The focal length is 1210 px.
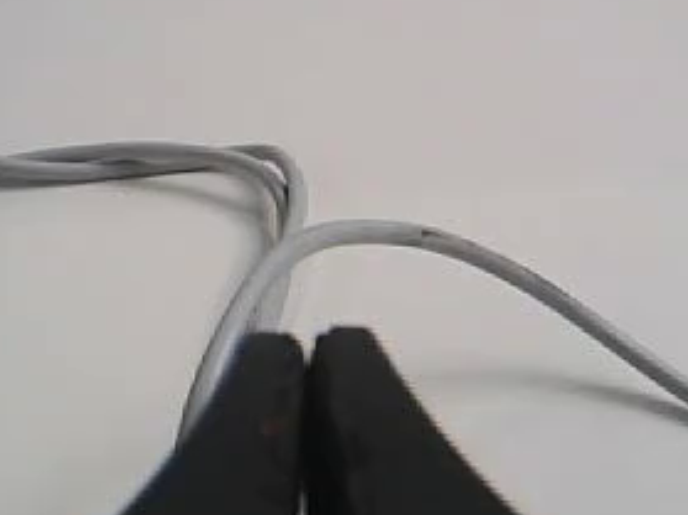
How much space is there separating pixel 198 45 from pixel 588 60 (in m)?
0.189

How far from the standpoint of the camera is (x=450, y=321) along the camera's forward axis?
1.364ft

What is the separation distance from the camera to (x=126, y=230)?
18.26 inches

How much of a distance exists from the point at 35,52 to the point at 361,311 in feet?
0.847

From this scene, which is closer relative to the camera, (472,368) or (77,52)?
(472,368)

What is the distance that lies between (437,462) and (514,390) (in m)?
0.301

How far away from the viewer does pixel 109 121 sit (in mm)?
535

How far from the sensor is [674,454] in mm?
368

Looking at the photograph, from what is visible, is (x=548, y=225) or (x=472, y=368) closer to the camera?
(x=472, y=368)

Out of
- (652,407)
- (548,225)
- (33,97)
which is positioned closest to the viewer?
(652,407)

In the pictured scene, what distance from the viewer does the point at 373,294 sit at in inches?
16.87

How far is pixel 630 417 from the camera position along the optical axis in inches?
14.95

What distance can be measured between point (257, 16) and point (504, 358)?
0.285 meters

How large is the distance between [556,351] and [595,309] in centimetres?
2.9

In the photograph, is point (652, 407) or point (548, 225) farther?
point (548, 225)

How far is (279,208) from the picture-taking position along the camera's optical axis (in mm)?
472

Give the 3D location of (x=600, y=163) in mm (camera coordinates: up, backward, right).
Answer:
(39, -502, 105)

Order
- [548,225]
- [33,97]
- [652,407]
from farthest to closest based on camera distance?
1. [33,97]
2. [548,225]
3. [652,407]

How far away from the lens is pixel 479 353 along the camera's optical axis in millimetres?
403

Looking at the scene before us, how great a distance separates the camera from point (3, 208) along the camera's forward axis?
476 millimetres

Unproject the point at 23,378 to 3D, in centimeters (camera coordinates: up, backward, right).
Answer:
(-3.9, -39.9, -10.5)

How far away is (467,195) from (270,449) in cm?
39.2

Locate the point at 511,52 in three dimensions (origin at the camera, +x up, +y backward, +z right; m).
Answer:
(0.099, -0.583, 0.081)
